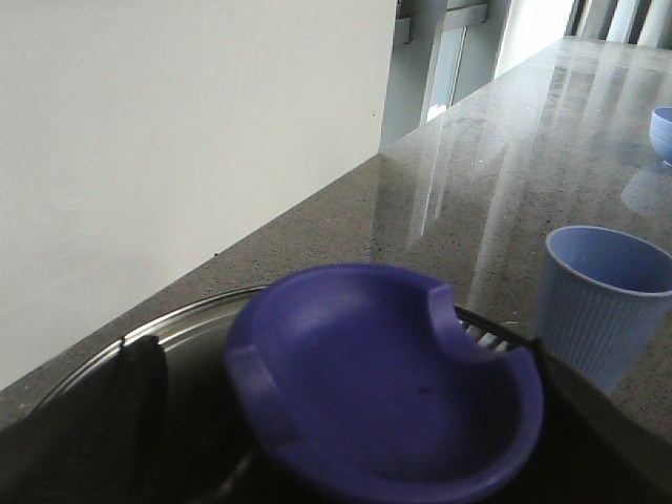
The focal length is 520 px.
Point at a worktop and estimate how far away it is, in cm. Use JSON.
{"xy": [474, 200], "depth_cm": 64.1}
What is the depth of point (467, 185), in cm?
67.7
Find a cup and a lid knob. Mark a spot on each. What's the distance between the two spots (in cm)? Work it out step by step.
Cup: at (603, 298), depth ≈ 31.6 cm
Lid knob: at (383, 383), depth ≈ 11.2 cm
Difference in the image plane ≈ 15.1 cm
Depth difference = 31.6 − 11.2 = 20.4 cm
Distance = √(difference in the image plane² + depth difference²) = √(15.1² + 20.4²) = 25.4 cm
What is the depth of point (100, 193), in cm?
35.1
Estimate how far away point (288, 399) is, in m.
0.101
